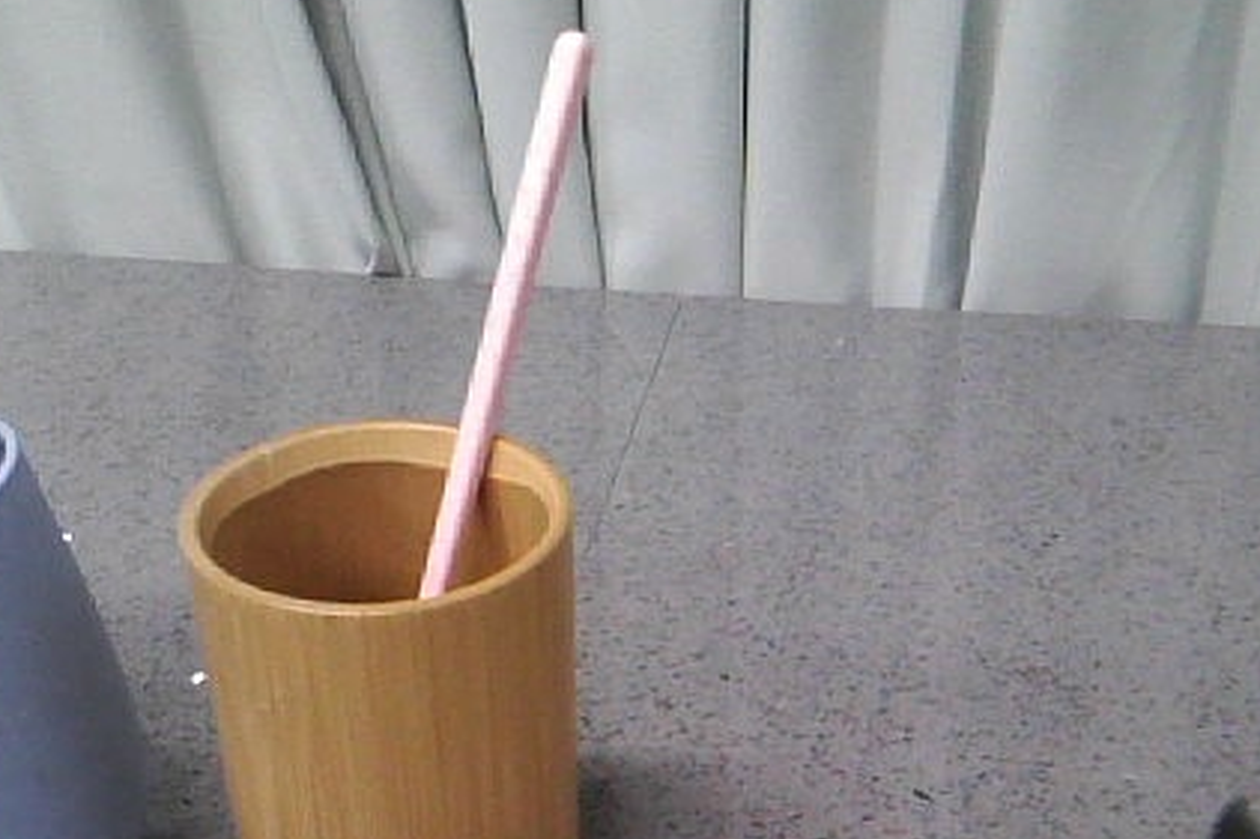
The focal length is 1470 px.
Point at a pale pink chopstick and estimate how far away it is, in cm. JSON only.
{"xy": [556, 126], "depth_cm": 31.9}
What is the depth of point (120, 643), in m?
0.495
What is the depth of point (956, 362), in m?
0.676
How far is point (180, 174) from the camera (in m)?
0.755
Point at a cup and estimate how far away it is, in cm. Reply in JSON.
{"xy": [395, 727], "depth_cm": 29.6}
